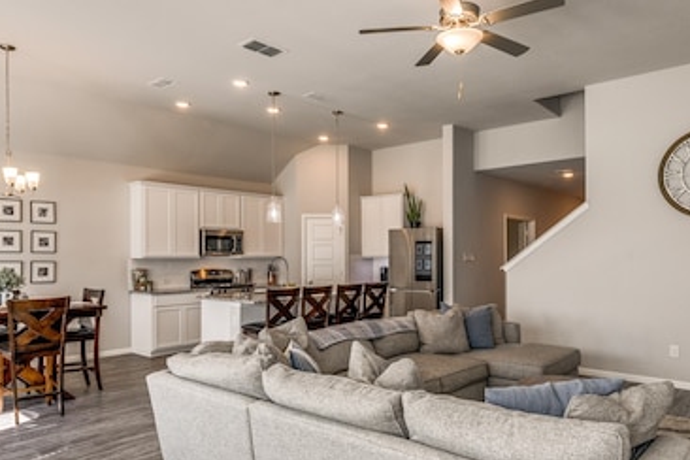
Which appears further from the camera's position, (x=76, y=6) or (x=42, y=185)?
(x=42, y=185)

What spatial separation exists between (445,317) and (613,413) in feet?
9.42

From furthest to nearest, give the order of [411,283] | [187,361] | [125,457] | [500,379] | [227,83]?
[411,283], [227,83], [500,379], [125,457], [187,361]

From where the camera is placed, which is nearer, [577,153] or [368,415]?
[368,415]

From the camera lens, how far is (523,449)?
1.55 metres

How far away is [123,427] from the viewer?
404 centimetres

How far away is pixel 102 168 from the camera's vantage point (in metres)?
7.05

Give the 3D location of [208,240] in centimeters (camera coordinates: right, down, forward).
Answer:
(-204, 19, 779)

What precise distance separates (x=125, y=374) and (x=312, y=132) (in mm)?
4224

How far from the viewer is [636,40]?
442 cm

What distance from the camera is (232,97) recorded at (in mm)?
6084

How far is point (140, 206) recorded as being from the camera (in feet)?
23.3

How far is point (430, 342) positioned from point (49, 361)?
137 inches

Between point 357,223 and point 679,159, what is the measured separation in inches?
193

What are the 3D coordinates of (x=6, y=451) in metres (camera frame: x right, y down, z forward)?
(-2.36, 1.56, 3.57)

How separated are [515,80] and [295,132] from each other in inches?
140

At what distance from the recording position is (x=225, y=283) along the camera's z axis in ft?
26.5

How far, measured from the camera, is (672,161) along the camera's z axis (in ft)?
16.4

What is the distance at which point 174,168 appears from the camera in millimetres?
7721

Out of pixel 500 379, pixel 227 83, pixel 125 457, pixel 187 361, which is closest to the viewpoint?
pixel 187 361

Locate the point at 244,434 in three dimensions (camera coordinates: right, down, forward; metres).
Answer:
(-0.48, 0.99, 2.42)

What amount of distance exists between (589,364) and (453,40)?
4.05 meters

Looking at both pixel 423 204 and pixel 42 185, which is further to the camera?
pixel 423 204
